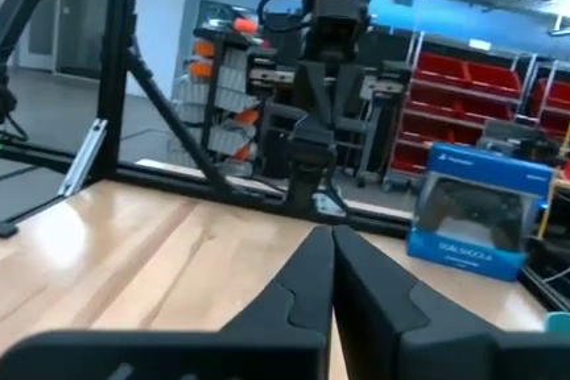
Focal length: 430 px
toward the teal bin located at (x=562, y=321), the camera-relative depth direction for the blue controller box located at (x=483, y=198): closer
In order to be centred horizontally, the blue controller box located at (x=483, y=198) would have to be shifted to the left.
